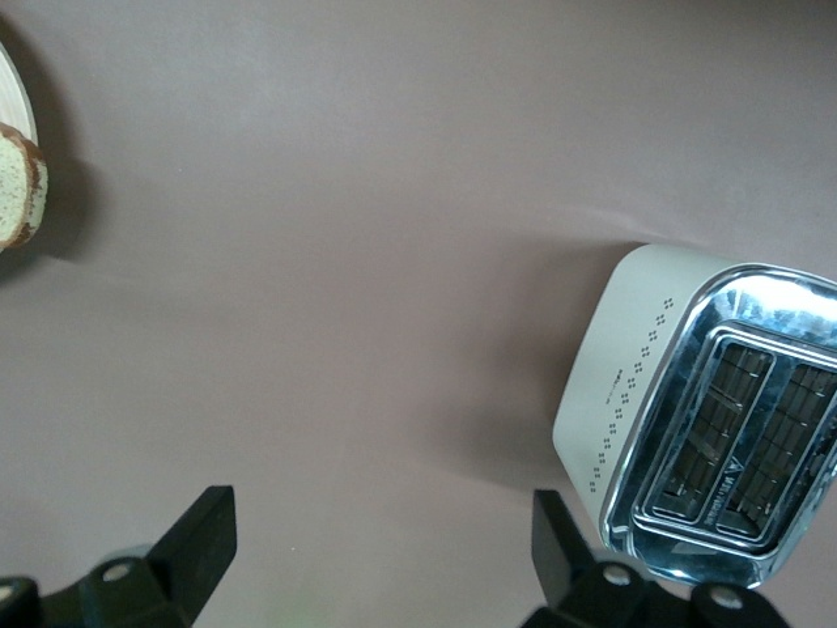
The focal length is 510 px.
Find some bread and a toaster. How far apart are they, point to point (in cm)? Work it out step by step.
Bread: pixel (21, 160), depth ~ 43.4 cm
Toaster: pixel (696, 431), depth ~ 38.0 cm
Gap in the image plane ~ 59.7 cm
Depth gap = 43.4 - 38.0 = 5.4 cm
Straight-line distance = sqrt(gap in the image plane**2 + depth gap**2) = sqrt(59.7**2 + 5.4**2) = 59.9 cm
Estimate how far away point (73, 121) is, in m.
0.484
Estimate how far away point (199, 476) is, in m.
0.569
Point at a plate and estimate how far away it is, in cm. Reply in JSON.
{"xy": [24, 121], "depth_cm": 44.9}
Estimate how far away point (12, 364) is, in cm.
54.0
